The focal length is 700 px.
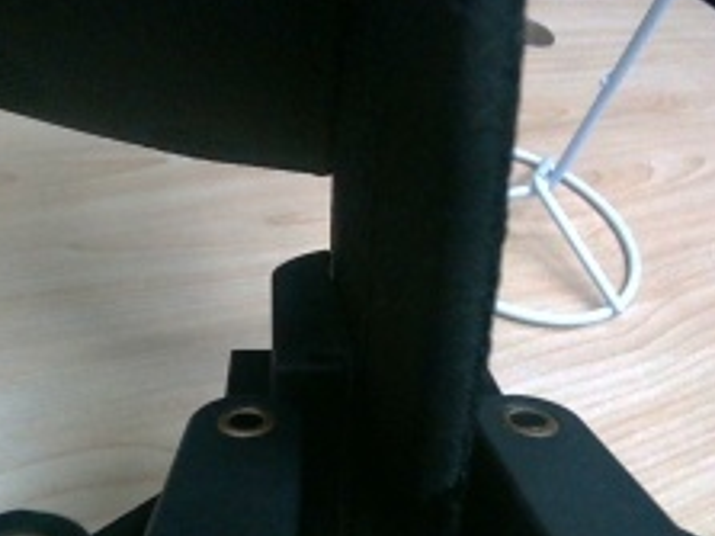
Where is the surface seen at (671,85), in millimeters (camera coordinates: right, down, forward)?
(228, -134, 540)

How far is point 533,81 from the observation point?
0.494m

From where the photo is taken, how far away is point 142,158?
336 mm

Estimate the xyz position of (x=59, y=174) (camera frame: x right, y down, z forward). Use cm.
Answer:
(-14.0, -4.4, 31.4)

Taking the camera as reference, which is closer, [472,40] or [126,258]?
[472,40]

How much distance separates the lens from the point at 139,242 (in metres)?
0.298

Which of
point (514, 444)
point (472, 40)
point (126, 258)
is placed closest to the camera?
point (472, 40)

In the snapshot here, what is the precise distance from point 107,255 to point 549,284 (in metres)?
0.207

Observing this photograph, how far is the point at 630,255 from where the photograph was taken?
375 mm

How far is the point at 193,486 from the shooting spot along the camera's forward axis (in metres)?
0.063

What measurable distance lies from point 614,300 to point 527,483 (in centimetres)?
29.0

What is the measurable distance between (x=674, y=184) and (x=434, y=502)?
0.420 m

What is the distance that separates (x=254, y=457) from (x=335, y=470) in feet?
0.058

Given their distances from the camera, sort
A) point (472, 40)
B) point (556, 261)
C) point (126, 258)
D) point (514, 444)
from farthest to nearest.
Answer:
point (556, 261), point (126, 258), point (514, 444), point (472, 40)

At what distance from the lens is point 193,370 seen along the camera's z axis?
0.853 ft

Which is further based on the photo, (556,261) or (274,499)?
(556,261)

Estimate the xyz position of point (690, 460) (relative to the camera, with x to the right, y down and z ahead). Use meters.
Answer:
(0.134, 0.078, 0.294)

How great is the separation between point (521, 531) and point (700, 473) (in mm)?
263

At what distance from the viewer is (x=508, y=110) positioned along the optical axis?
0.054 m

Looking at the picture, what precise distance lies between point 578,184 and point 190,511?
0.379 meters

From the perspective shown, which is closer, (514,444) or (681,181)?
(514,444)

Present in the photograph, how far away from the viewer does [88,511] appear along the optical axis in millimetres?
212

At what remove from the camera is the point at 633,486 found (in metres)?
0.068
